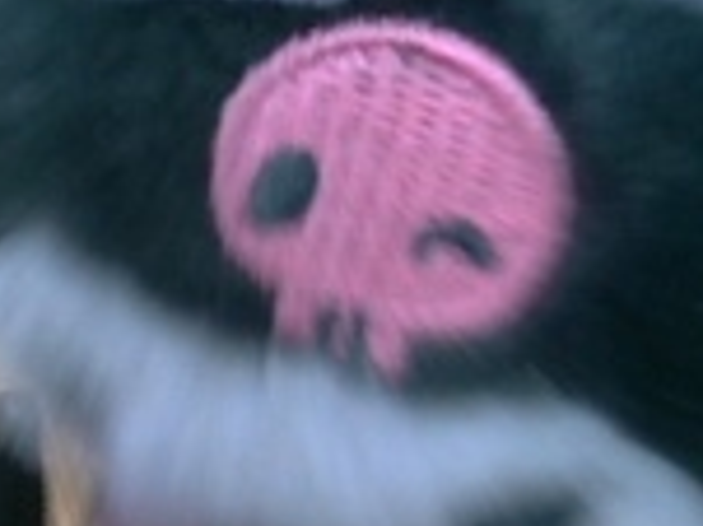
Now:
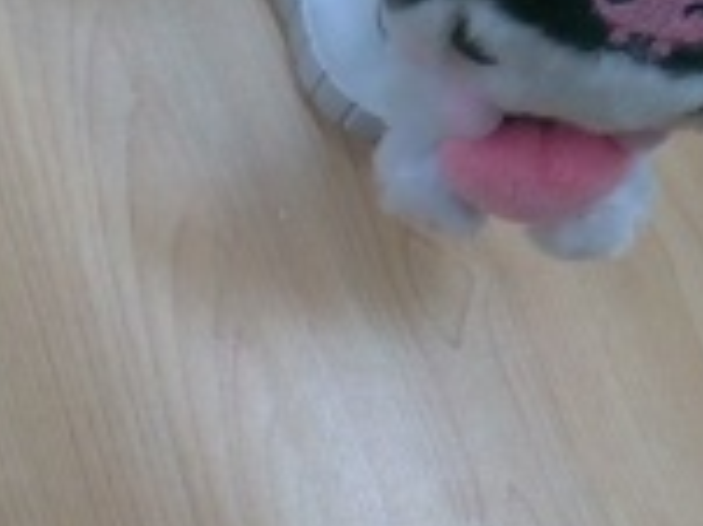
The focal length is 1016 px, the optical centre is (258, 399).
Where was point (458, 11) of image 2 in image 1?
moved
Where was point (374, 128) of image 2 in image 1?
hidden
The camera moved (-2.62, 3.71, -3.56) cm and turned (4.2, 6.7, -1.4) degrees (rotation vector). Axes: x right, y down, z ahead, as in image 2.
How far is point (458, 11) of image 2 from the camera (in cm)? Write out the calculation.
Match in image 1: it moved, so can't triangulate
Estimated depth ≈ 14.4 cm
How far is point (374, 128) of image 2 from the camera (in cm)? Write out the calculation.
Match in image 1: hidden, so can't triangulate
Estimated depth ≈ 24.8 cm
